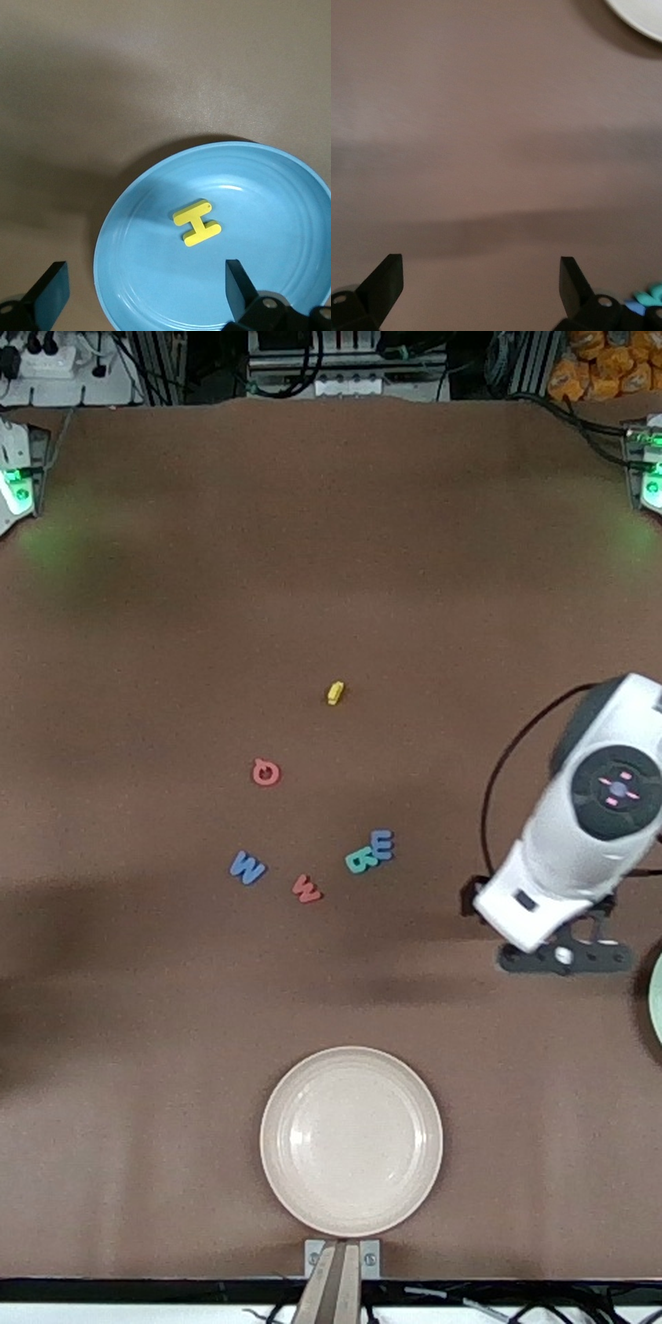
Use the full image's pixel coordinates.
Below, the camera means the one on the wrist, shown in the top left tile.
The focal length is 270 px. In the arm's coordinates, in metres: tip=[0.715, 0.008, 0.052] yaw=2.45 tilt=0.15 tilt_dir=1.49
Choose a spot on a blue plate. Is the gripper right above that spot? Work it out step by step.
Blue plate: at (274, 207)
Where the gripper would land: (145, 227)
Offset right in the picture ≈ 0.105 m
Offset up in the picture ≈ 0.011 m
Picture right, in the arm's axes = (cos(yaw), sin(yaw)) = (cos(2.45), sin(2.45)) = (-0.770, 0.638)
Picture up, in the arm's axes = (-sin(yaw), cos(yaw)) = (-0.638, -0.770)
Move = offset right × picture right + offset up × picture up = 0.105 × (-0.770, 0.638) + 0.011 × (-0.638, -0.770) = (-0.088, 0.059) m
Target = tip + move = (0.715, 0.008) + (-0.088, 0.059) = (0.627, 0.067) m
Length of the move = √((-0.088)² + 0.059²) = 0.106 m
Lined up (within 0.02 m)? 0.106 ≥ 0.02, so no
